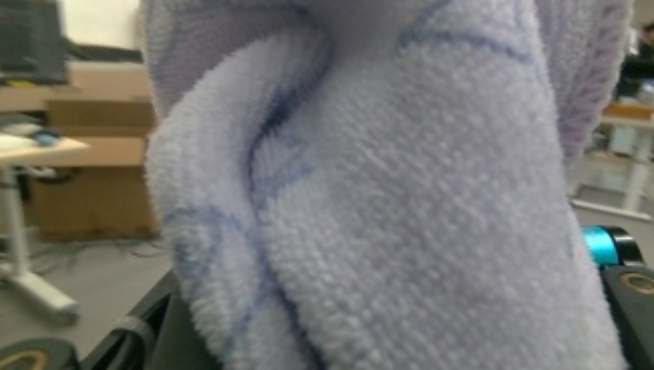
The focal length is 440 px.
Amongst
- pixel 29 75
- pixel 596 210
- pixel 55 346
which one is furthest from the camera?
pixel 596 210

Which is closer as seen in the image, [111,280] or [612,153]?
[111,280]

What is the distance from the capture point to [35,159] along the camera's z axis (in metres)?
1.355

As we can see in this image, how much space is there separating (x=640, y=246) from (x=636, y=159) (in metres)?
0.894

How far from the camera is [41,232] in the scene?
87.92 inches

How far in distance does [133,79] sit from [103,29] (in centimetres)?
65.2

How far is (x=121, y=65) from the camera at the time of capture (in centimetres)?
254.5

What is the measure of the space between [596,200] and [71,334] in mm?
3333

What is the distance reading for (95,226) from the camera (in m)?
2.260

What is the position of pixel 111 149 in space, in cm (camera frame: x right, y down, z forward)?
(-99.9, -16.4, 210.3)

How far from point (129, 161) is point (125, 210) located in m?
0.281

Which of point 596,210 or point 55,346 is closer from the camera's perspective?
point 55,346

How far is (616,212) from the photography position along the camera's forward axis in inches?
115.01

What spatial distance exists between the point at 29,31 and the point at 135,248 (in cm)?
104.8

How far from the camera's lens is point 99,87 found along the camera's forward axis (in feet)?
8.094

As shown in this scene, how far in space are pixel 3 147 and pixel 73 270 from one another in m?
0.777

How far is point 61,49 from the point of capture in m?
1.679

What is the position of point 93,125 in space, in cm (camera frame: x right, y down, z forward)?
(-120.4, -30.8, 234.0)

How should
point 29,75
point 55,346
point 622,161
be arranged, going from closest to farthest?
point 55,346, point 29,75, point 622,161

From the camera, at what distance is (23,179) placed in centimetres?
221.7

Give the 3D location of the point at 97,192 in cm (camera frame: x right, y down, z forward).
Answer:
(-111.6, 3.5, 220.5)

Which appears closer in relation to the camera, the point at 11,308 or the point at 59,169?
the point at 11,308

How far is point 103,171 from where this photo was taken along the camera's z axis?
2.176 meters
